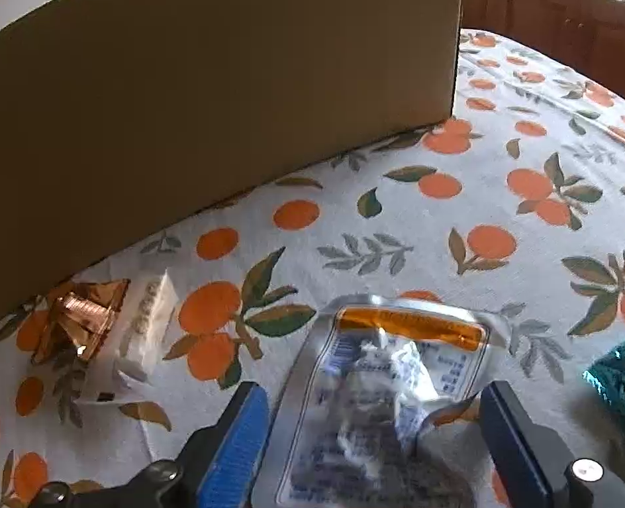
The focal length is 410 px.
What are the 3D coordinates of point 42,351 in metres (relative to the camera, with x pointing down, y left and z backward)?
(0.040, 0.125, -0.152)

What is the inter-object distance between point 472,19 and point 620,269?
68.40 inches

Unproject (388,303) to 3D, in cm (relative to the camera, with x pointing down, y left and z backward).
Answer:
(1.6, -2.5, -13.4)

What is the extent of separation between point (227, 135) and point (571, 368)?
16.7cm

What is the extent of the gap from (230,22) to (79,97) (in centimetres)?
6.5

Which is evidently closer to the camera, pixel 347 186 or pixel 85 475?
pixel 85 475

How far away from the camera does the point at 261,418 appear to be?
0.107 m

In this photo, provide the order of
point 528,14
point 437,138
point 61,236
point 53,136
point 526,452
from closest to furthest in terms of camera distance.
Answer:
point 526,452 → point 53,136 → point 61,236 → point 437,138 → point 528,14

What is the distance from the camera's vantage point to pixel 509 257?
15.1 centimetres

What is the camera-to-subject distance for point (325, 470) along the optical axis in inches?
3.89

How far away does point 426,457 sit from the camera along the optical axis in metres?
0.091

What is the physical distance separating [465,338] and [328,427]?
51mm

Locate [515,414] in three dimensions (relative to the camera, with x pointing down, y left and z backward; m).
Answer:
(0.039, -0.048, -0.083)

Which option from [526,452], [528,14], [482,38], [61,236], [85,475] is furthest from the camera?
[528,14]

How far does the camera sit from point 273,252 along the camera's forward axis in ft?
0.559

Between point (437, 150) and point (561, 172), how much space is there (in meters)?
0.070

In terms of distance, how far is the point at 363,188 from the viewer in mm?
193

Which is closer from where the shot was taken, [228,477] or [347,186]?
[228,477]

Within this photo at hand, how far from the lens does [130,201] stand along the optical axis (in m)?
0.173

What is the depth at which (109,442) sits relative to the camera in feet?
0.394

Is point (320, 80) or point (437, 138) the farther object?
point (437, 138)

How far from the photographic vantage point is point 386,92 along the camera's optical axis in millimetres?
197

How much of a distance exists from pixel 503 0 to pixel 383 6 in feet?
5.082
